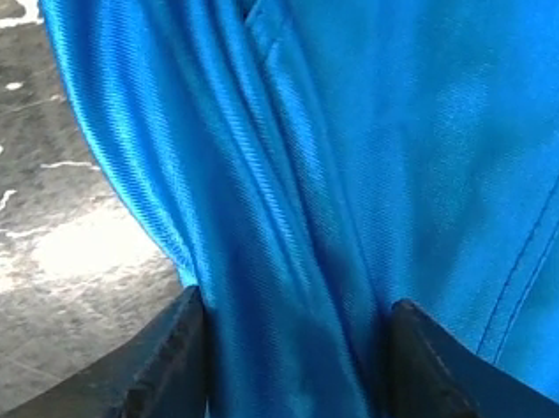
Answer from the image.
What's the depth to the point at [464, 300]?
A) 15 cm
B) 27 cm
A

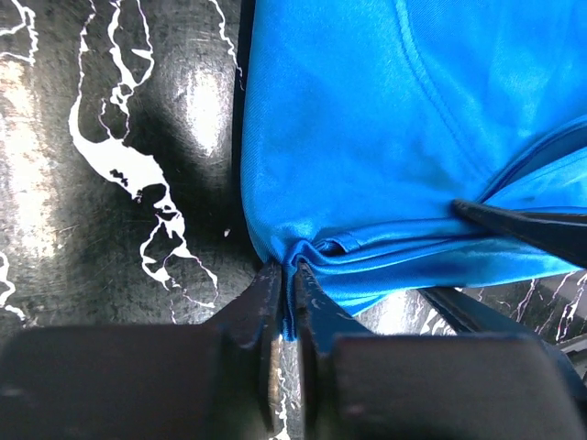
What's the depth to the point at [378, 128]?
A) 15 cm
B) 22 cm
A

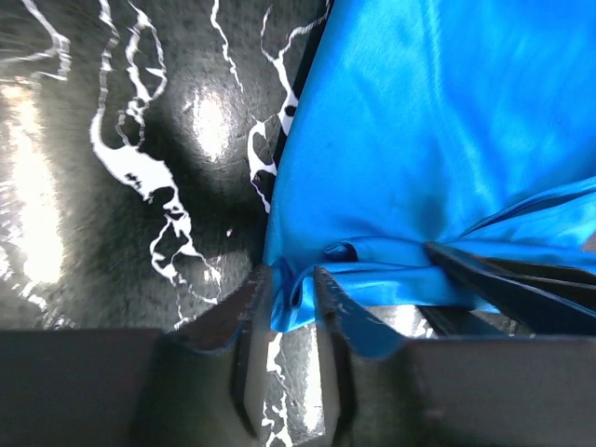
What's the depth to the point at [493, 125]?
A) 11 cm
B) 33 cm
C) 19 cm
C

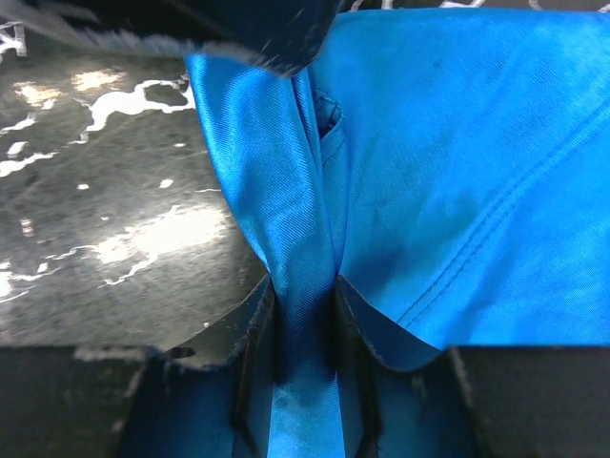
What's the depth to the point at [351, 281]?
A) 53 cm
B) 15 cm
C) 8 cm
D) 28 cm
B

